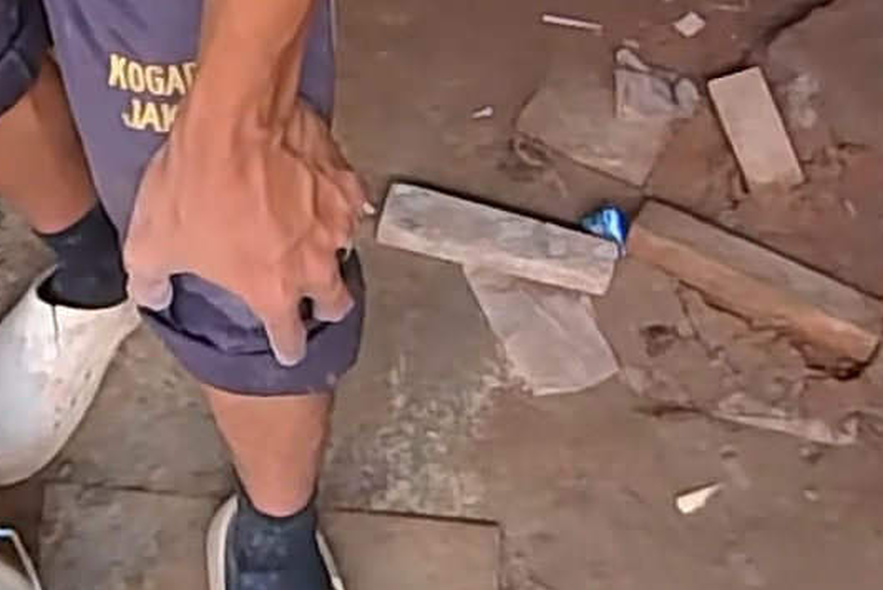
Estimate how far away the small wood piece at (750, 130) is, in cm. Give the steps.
Edge pixels: (737, 71), (784, 188)
True size: about 13.8 cm
Size in the image = sqrt((784 - 737)^2 + (188 - 71)^2) = 126 px
Focal length: about 1150 px
Depth = focal length * true size / size in the image = 1150 * 13.8 / 126 = 126.0 cm
